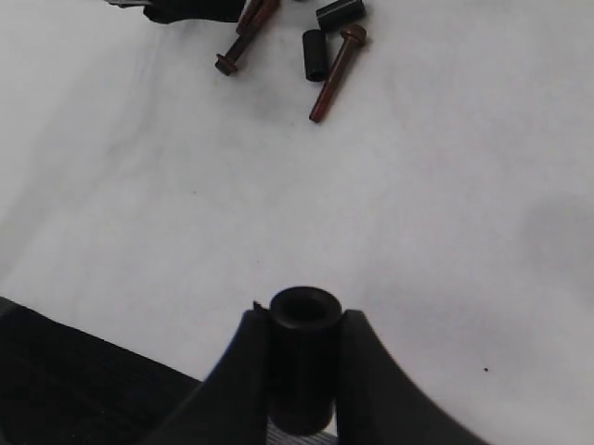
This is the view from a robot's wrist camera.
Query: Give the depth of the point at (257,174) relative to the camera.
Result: 357 mm.
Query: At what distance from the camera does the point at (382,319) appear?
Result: 300 mm.
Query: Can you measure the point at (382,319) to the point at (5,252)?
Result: 374 mm.
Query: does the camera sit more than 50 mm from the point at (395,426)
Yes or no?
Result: Yes.
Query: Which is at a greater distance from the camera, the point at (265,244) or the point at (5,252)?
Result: The point at (5,252).
